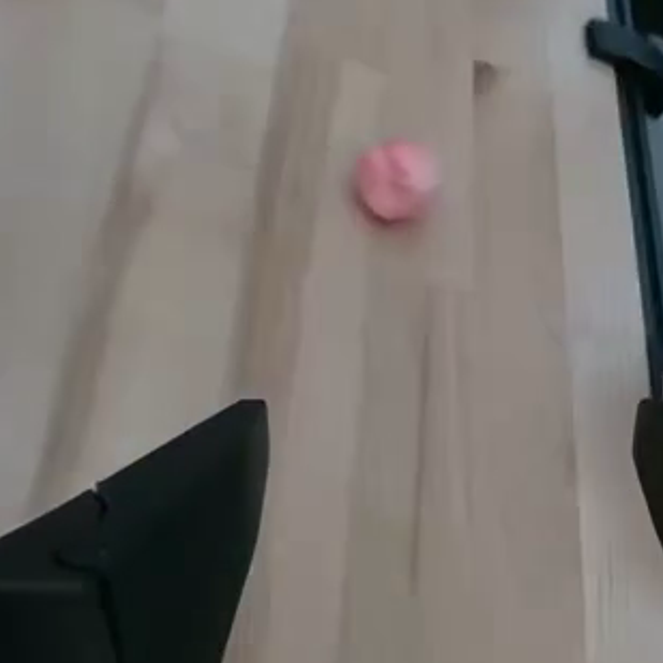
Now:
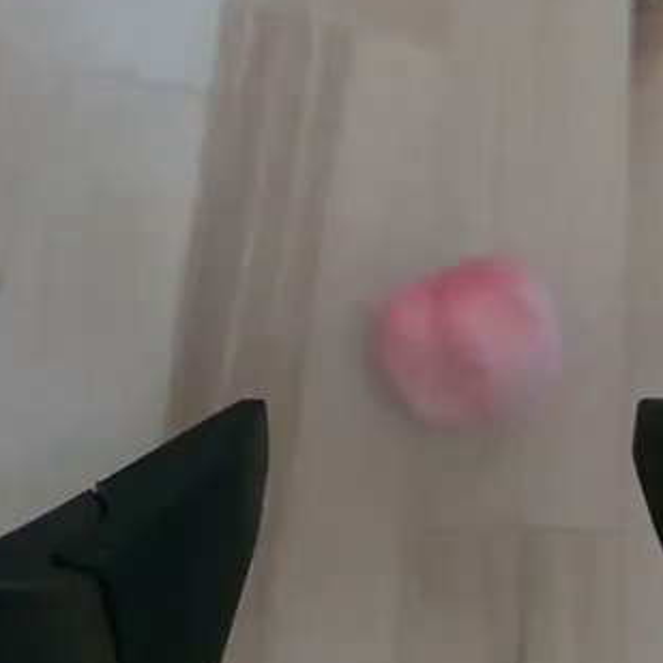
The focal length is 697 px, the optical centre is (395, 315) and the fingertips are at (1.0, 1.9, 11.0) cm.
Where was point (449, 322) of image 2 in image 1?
[394, 156]
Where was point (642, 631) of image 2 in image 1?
[493, 345]
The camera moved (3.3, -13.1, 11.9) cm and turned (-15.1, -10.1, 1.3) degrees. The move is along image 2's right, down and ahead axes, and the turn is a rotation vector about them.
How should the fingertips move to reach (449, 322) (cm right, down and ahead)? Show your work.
Same point in image 1: (394, 156)
Lens distortion: small
Without the rotation = (394, 156) rotated by (15.1, 10.1, -1.3) degrees = (519, -61)
Disparity in y = -61 − 322 = -383 px
Pixels from centre = -61 − 315 = -376 px
Depth = (focal length × move down − pixels from centre × move ahead) / disparity = (697 × (-13.1) − (-376) × 11.9) / (-383) = (-9130.7 − (-4474.4)) / (-383) = -4656.3 / (-383) = 12.2 cm
Right of the camera = (x − centre x) × depth / focal length = (449 − 395) × 12.2 / 697 = 0.9 cm
Down from the camera = (y − centre y) × depth / focal length = (322 − 315) × 12.2 / 697 = 0.1 cm
Offset = (right, down, depth) − fingertips = (0.9, 0.1, 12.2) − (1.0, 1.9, 11.0) = (-0.1, -1.8, 1.2) cm
Would the fingertips close on that exact spot? no
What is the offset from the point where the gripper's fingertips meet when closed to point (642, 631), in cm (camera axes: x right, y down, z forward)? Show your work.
Same point in image 1: (493, 345)
Lens distortion: small
Without the rotation = (493, 345) rotated by (15.1, 10.1, -1.3) degrees = (626, 152)
Disparity in y = 152 − 631 = -479 px
Pixels from centre = 152 − 315 = -163 px
Depth = (focal length × move down − pixels from centre × move ahead) / disparity = (697 × (-13.1) − (-163) × 11.9) / (-479) = (-9130.7 − (-1939.7)) / (-479) = -7191 / (-479) = 15.0 cm
Right of the camera = (x − centre x) × depth / focal length = (642 − 395) × 15.0 / 697 = 5.3 cm
Down from the camera = (y − centre y) × depth / focal length = (631 − 315) × 15.0 / 697 = 6.8 cm
Offset = (right, down, depth) − fingertips = (5.3, 6.8, 15.0) − (1.0, 1.9, 11.0) = (4.3, 4.9, 4.0) cm
Would the fingertips close on that exact spot? no
